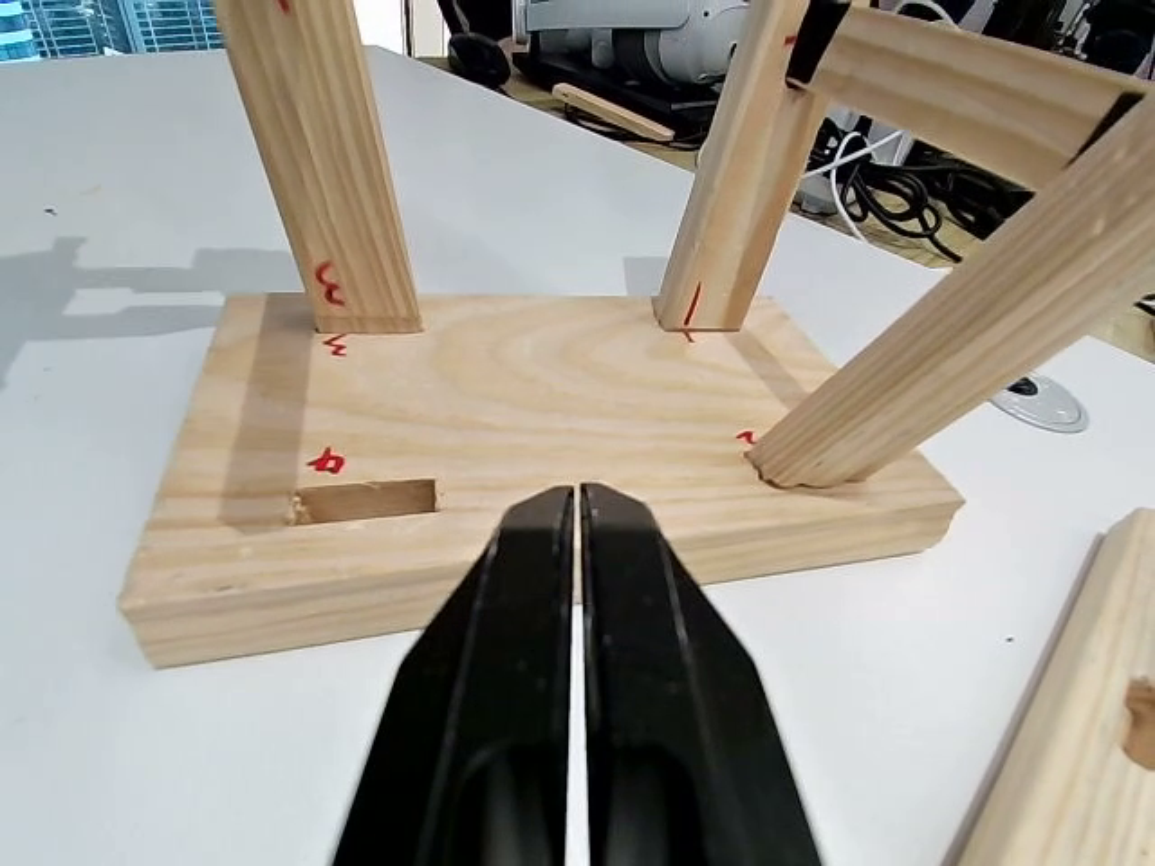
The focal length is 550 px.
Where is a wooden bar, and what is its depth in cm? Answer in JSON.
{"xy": [295, 49], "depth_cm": 15.4}
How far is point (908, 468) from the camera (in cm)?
18.3
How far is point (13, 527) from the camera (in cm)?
15.1
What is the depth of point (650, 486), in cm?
16.3
